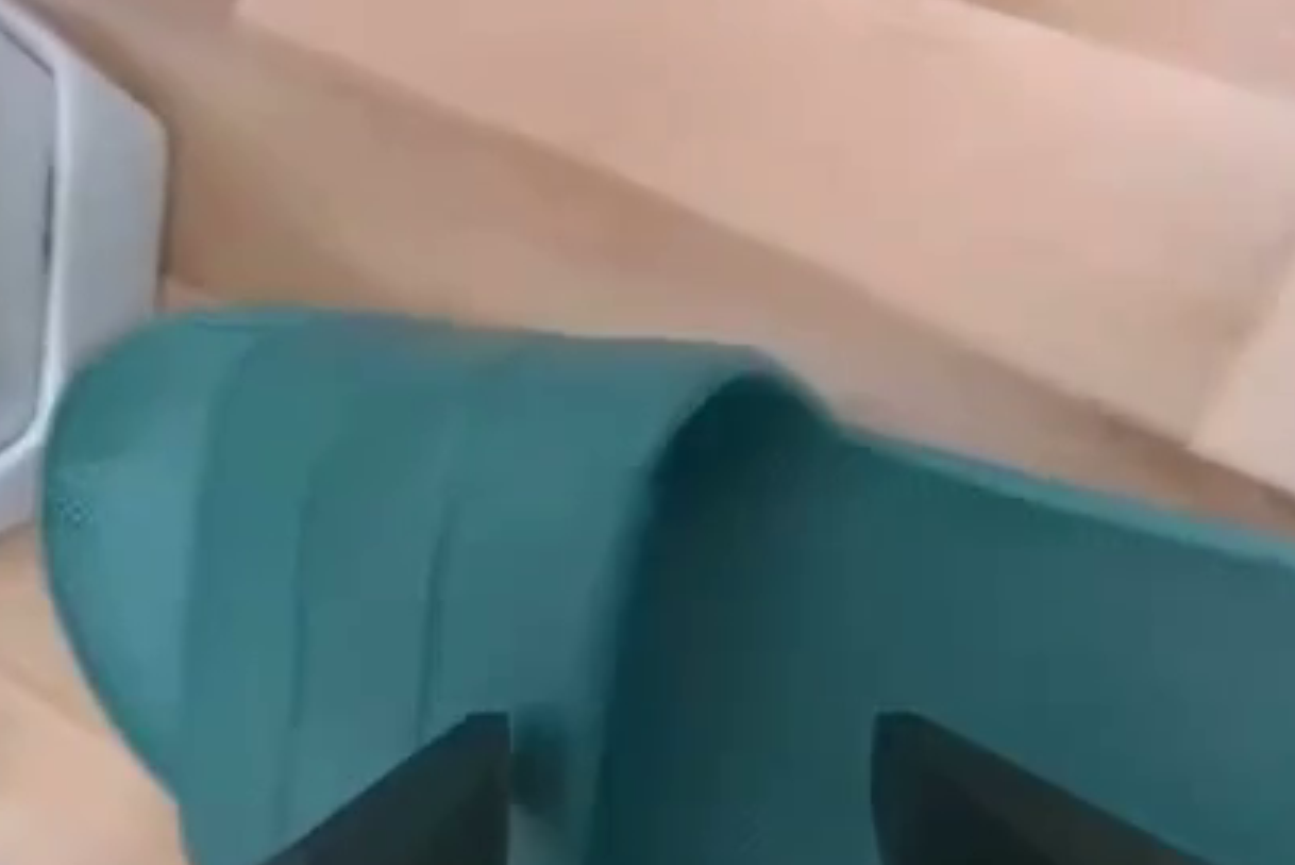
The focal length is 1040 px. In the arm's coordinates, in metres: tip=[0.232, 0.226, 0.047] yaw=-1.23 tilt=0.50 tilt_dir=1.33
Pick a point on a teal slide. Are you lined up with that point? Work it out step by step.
Teal slide: at (406, 525)
Where the gripper would land: (814, 667)
Error right in the image ≈ -0.044 m
Error up in the image ≈ 0.022 m
Image right, in the arm's axes = (cos(yaw), sin(yaw)) = (cos(-1.23), sin(-1.23)) = (0.334, -0.942)
Image up, in the arm's axes = (-sin(yaw), cos(yaw)) = (0.942, 0.334)
Move = error right * image right + error up * image up = -0.044 * (0.334, -0.942) + 0.022 * (0.942, 0.334) = (0.006, 0.049) m
Goal = tip + move = (0.232, 0.226) + (0.006, 0.049) = (0.238, 0.275) m
Length of the move = sqrt(0.006^2 + 0.049^2) = 0.049 m
Lined up (within 0.02 m)? 0.049 >= 0.02, so no
